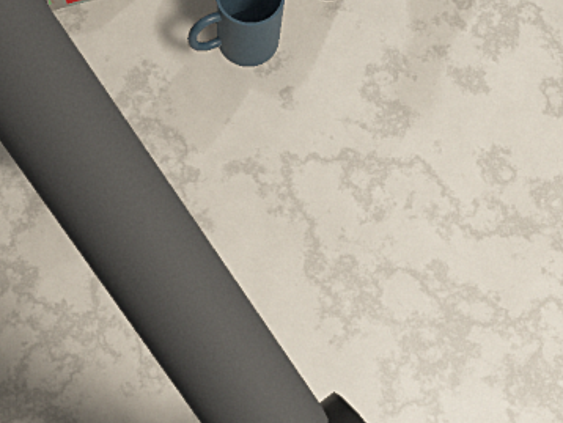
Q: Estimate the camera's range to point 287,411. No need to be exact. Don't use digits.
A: Twelve inches
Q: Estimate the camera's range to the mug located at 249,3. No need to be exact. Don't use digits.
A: Thirty-two inches
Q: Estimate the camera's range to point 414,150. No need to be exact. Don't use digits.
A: Thirty-two inches
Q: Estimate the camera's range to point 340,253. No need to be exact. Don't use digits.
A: Thirty inches
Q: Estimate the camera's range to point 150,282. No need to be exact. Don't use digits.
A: Eleven inches
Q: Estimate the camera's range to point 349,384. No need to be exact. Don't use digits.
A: Twenty-nine inches
